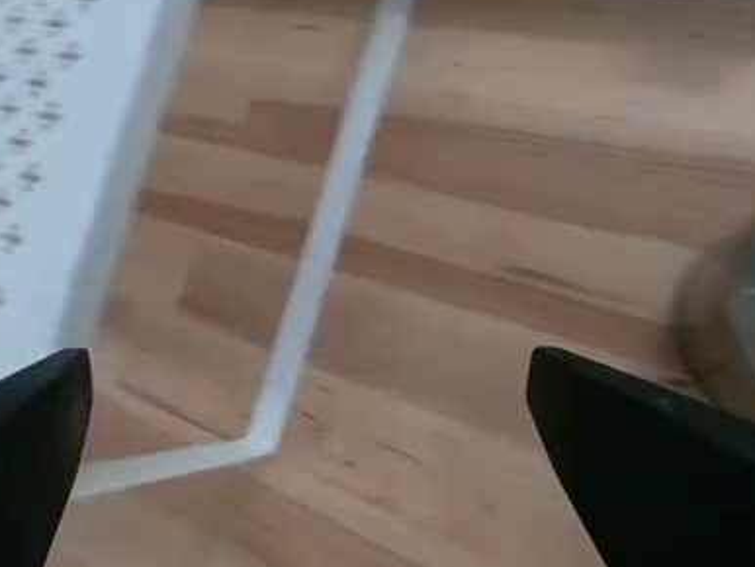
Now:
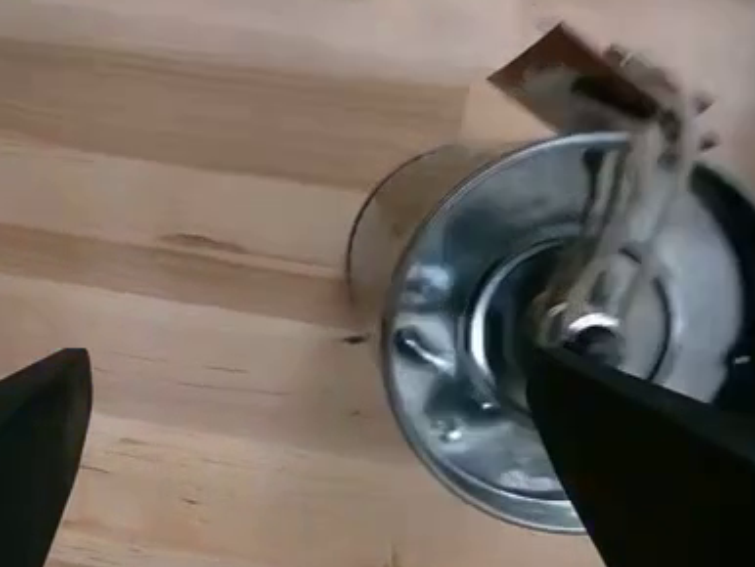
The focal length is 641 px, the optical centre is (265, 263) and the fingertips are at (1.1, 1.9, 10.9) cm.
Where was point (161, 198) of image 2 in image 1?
[507, 238]
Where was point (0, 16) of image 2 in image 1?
[410, 100]
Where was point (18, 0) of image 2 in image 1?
[424, 91]
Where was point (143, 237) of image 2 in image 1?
[485, 266]
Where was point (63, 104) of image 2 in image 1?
[444, 162]
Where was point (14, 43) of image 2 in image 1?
[417, 119]
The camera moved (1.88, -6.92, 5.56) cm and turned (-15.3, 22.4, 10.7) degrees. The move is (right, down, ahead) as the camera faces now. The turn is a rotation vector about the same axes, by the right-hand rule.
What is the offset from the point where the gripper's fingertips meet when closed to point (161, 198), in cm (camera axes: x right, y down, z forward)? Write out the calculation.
In image 1: (507, 238)
Lens distortion: small
Corrected for the turn = (507, 238) rotated by (15.3, -22.4, -10.7) degrees = (226, 45)
Disparity in y = 45 - 198 = -153 px
Pixels from centre = 45 - 263 = -218 px
Depth = (focal length * move down - pixels from centre * move ahead) / disparity = (641 * (-6.92) - (-218) * 5.56) / (-153) = (-4435.72 - (-1212.08)) / (-153) = -3223.64 / (-153) = 21.1 cm
Right of the camera = (x - centre x) * depth / focal length = (161 - 265) * 21.1 / 641 = -3.4 cm
Down from the camera = (y - centre y) * depth / focal length = (198 - 263) * 21.1 / 641 = -2.1 cm
Offset = (right, down, depth) - fingertips = (-3.4, -2.1, 21.1) - (1.1, 1.9, 10.9) = (-4.5, -4.0, 10.2) cm
Would closing now pinch that exact spot? no
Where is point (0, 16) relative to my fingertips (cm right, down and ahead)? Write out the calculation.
In image 1: (410, 100)
Lens distortion: small
Corrected for the turn = (410, 100) rotated by (15.3, -22.4, -10.7) degrees = (103, -104)
Disparity in y = -104 - 16 = -120 px
Pixels from centre = -104 - 263 = -367 px
Depth = (focal length * move down - pixels from centre * move ahead) / disparity = (641 * (-6.92) - (-367) * 5.56) / (-120) = (-4435.72 - (-2040.52)) / (-120) = -2395.2 / (-120) = 20.0 cm
Right of the camera = (x - centre x) * depth / focal length = (0 - 265) * 20.0 / 641 = -8.3 cm
Down from the camera = (y - centre y) * depth / focal length = (16 - 263) * 20.0 / 641 = -7.7 cm
Offset = (right, down, depth) - fingertips = (-8.3, -7.7, 20.0) - (1.1, 1.9, 10.9) = (-9.4, -9.6, 9.1) cm
Would closing now pinch that exact spot? no
